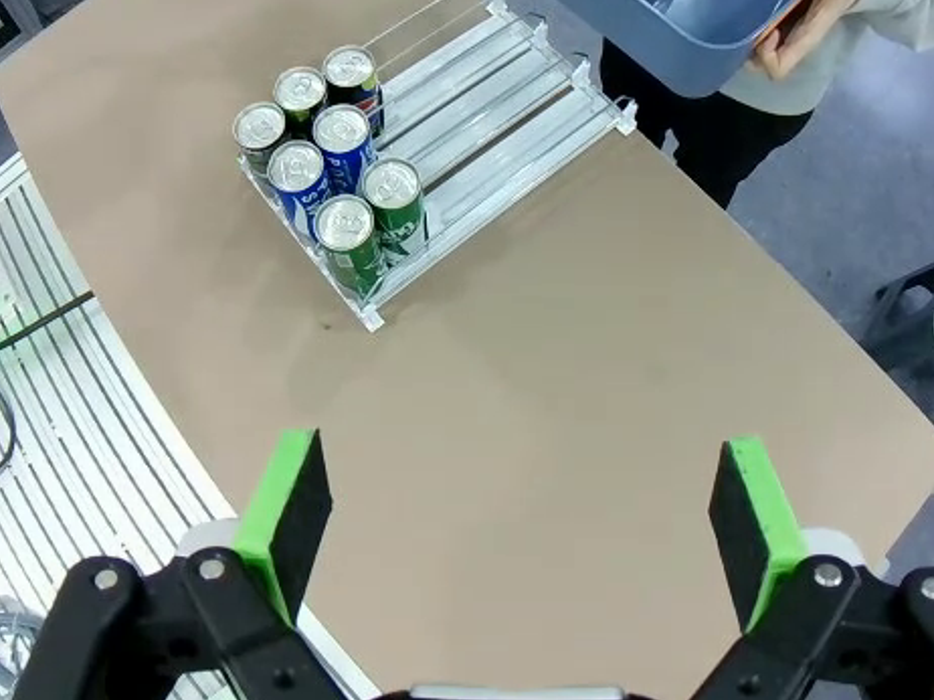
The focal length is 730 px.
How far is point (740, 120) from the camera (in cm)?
94.3
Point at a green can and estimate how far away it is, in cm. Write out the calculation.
Location: (391, 185)
Edges: (374, 217), (424, 199)
Size in the image = √((424 − 374)² + (217 − 199)²) = 53 px
Real size ≈ 4.6 cm
Distance from the camera = focal length × real size ÷ size in the image = 730 × 4.6 ÷ 53 = 63.4 cm
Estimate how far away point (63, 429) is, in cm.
77.7
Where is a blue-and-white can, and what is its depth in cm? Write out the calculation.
Location: (340, 130)
Edges: (322, 153), (372, 144)
Size in the image = √((372 − 322)² + (153 − 144)²) = 51 px
Real size ≈ 4.6 cm
Distance from the camera = focal length × real size ÷ size in the image = 730 × 4.6 ÷ 51 = 65.8 cm
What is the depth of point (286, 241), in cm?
74.8
